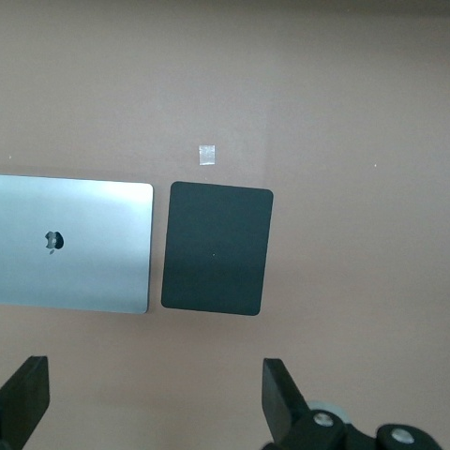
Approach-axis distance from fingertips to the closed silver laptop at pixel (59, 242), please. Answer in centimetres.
41.1 cm
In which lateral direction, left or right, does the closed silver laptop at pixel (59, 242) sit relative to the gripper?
left
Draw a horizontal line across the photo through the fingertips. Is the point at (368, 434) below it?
yes
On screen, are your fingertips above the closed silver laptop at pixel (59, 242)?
no
